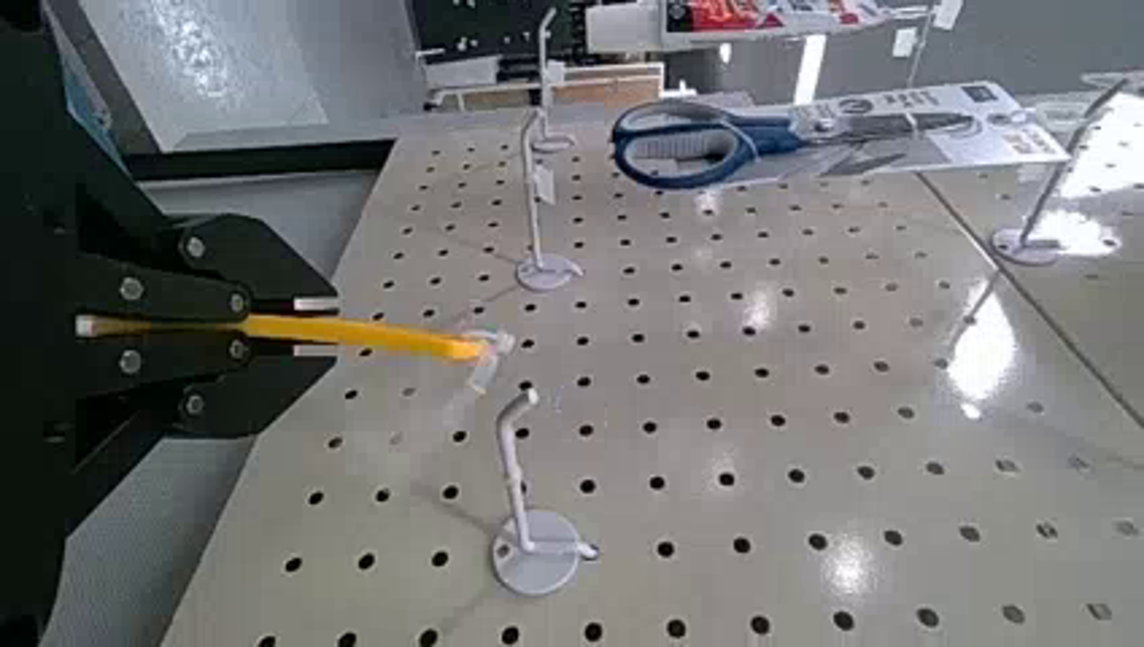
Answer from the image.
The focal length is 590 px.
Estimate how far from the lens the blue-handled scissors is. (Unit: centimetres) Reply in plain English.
The distance from the camera to the blue-handled scissors is 28.4cm.
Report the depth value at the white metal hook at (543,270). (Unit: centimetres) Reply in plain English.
In this image, the depth of the white metal hook at (543,270) is roughly 34.9cm.
